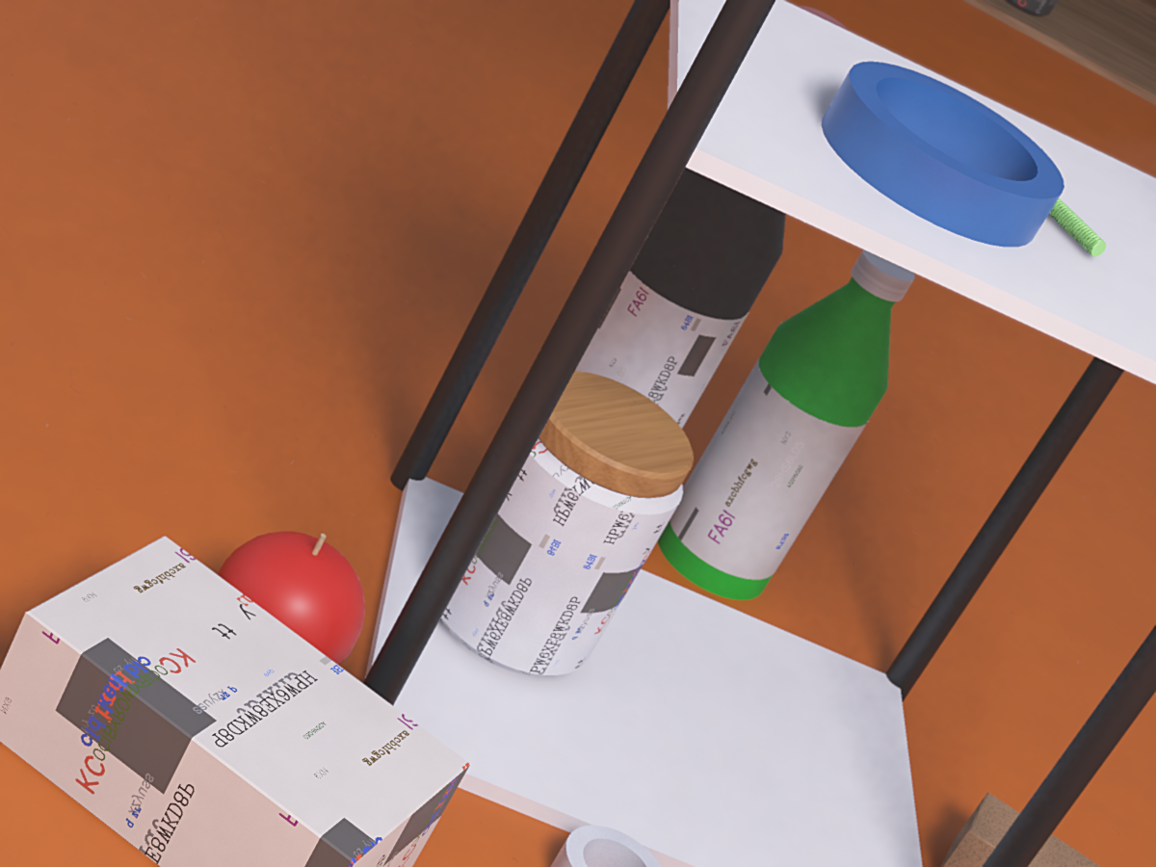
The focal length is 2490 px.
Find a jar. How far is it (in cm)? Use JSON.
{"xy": [572, 530], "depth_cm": 112.6}
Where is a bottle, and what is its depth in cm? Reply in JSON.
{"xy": [786, 434], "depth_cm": 128.7}
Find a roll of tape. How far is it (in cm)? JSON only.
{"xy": [932, 170], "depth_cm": 98.6}
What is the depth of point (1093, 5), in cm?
273.6
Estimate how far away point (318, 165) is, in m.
1.55
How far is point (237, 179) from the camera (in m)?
1.48
